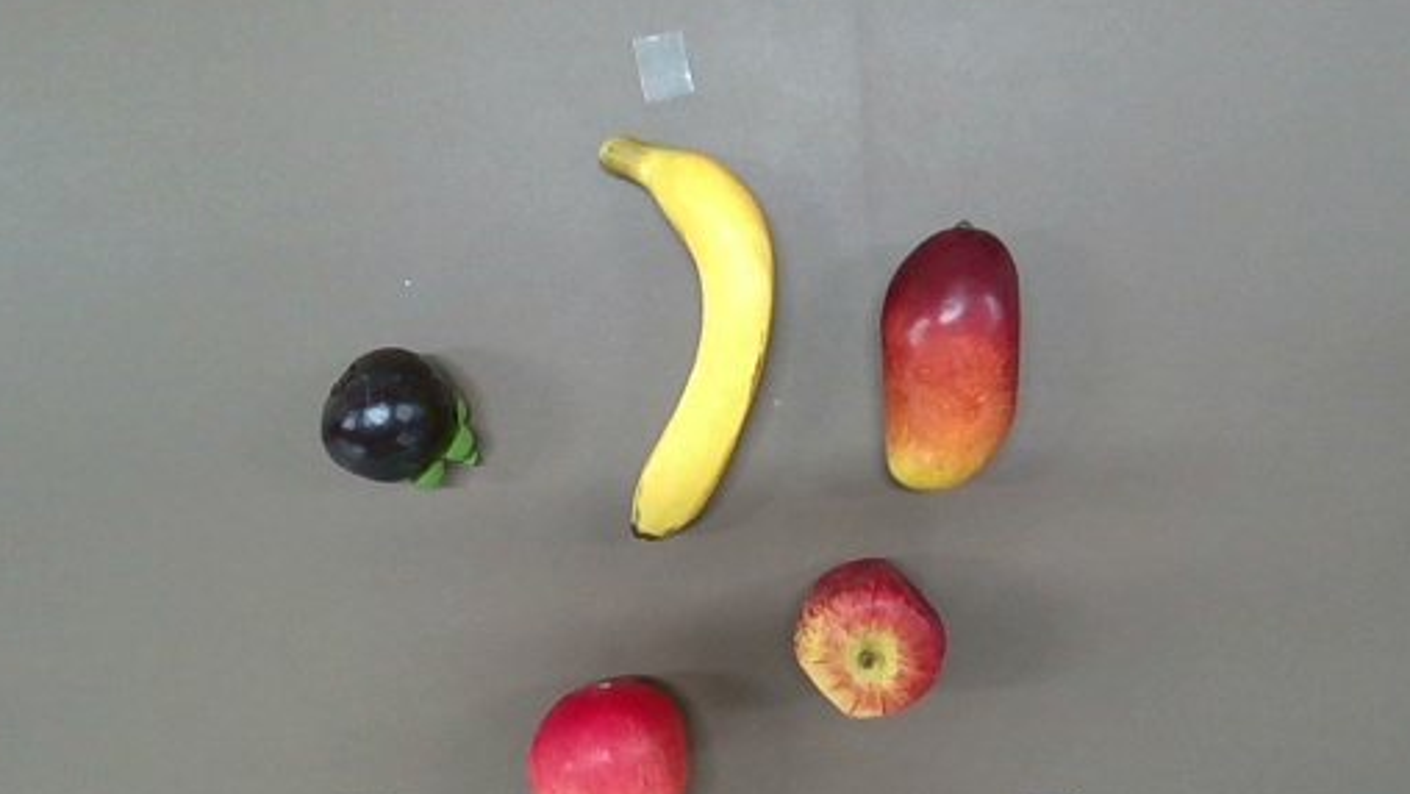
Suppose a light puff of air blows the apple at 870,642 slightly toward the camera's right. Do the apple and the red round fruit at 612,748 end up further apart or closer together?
further apart
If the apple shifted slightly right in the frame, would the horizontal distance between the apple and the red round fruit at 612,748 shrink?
no
